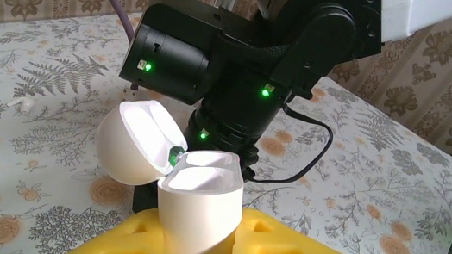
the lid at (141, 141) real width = 2.1 centimetres
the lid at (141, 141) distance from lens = 7.8 centimetres
